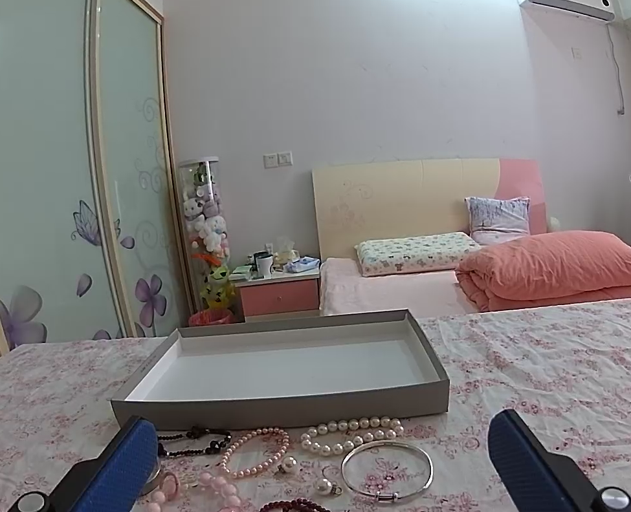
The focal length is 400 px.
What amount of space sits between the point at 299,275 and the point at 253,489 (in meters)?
1.901

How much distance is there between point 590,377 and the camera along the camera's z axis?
332 millimetres

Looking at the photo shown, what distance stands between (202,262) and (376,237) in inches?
41.14

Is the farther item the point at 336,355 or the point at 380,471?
the point at 336,355

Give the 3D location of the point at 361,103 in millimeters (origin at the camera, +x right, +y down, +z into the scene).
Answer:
(275, -943, 2327)

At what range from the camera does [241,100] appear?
234.5 cm

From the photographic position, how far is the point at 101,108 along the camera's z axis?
155.3 cm

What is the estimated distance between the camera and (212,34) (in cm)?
227.1

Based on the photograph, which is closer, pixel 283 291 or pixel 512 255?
pixel 512 255

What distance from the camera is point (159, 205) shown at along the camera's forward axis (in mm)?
2214

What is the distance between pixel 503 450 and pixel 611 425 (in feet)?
0.909

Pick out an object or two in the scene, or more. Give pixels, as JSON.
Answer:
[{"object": "small pink pearl bracelet", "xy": [255, 451]}, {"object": "white pearl bracelet", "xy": [354, 434]}, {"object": "thin silver bangle", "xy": [387, 470]}]

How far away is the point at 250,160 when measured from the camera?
7.894ft

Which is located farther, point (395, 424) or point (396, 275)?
point (396, 275)

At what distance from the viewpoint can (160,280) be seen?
212.3 centimetres

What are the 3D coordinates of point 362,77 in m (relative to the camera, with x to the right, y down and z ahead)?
(0.280, -1.118, 2.299)

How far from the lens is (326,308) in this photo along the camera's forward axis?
5.426 feet

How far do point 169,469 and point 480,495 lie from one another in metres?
0.245
